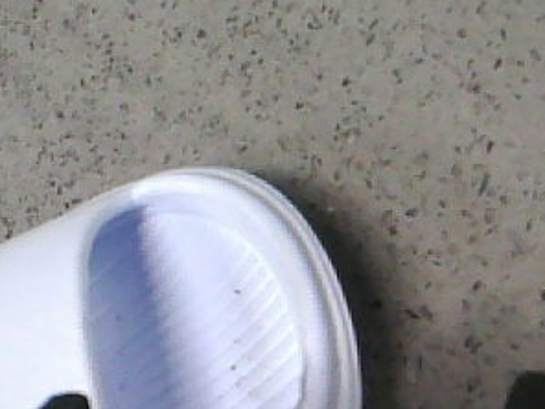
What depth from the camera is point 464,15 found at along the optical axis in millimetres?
209

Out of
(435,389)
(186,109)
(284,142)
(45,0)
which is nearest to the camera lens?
(435,389)

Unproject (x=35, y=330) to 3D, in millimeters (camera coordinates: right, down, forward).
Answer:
(-49, 26, 189)

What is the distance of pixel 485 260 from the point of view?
0.186 metres

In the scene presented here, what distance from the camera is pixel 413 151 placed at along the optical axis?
0.205 meters

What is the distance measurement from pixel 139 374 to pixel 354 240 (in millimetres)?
57

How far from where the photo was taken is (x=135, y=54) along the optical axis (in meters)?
0.271

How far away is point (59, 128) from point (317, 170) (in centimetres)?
9.9

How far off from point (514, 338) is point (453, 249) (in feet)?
0.077

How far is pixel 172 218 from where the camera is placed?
21.3 cm

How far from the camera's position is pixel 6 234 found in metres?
0.277

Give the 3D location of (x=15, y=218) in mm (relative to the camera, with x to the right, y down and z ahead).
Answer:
(-78, 4, 278)

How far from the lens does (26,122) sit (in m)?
0.290

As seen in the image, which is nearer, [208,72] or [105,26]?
[208,72]

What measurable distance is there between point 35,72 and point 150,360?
13.4 centimetres

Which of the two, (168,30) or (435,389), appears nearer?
(435,389)

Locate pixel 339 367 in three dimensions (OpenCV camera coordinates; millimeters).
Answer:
(13, 31, 170)

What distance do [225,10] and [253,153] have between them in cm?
4.8

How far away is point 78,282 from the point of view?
7.59 inches

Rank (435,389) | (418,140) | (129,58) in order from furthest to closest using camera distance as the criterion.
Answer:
(129,58) > (418,140) > (435,389)

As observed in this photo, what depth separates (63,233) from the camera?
0.208 metres

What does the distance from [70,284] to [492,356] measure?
8.9 cm

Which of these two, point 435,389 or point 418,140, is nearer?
point 435,389
